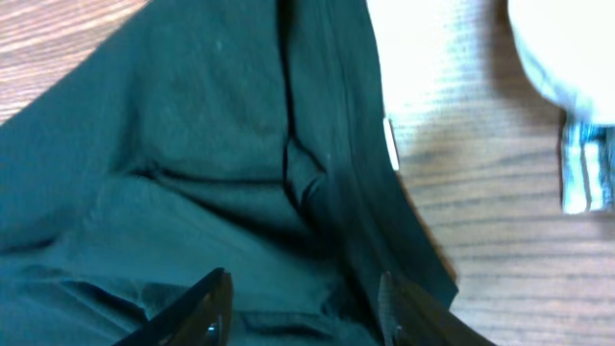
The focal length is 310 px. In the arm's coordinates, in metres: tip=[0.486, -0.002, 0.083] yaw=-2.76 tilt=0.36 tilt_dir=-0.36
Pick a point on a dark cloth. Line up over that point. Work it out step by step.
Dark cloth: at (195, 158)
Spot straight below the gripper: (344, 209)
Offset right in the picture ≈ -0.093 m
Offset up in the picture ≈ 0.023 m
Picture right, in the arm's axes = (cos(yaw), sin(yaw)) = (cos(-2.76), sin(-2.76)) = (-0.928, -0.372)
Picture up, in the arm's axes = (-sin(yaw), cos(yaw)) = (0.372, -0.928)
Move = offset right * picture right + offset up * picture up = -0.093 * (-0.928, -0.372) + 0.023 * (0.372, -0.928) = (0.095, 0.013) m
New position = tip + move = (0.486, -0.002) + (0.095, 0.013) = (0.581, 0.011) m
Distance to move = sqrt(0.095^2 + 0.013^2) = 0.096 m
Lined up already (within 0.02 m)? 0.096 >= 0.02, so no
